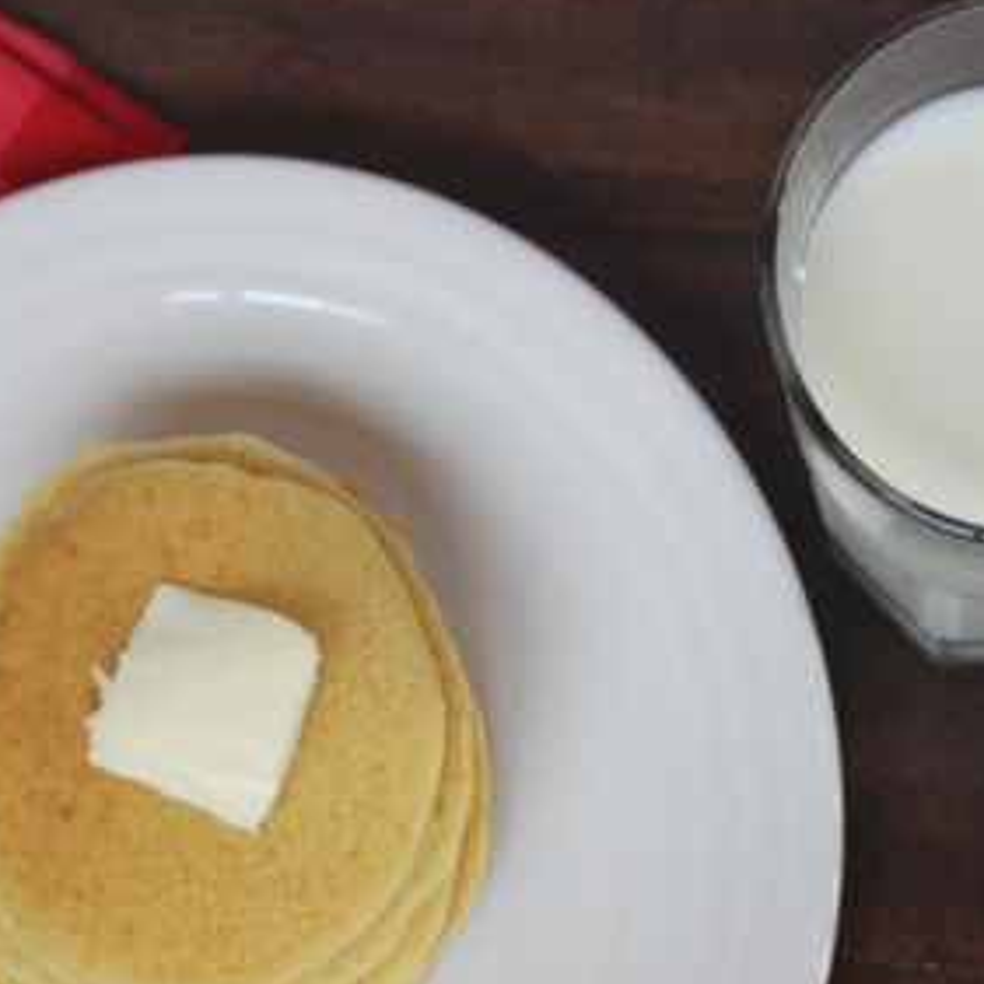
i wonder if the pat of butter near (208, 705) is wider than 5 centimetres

no

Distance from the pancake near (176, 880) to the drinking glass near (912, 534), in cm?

13.0

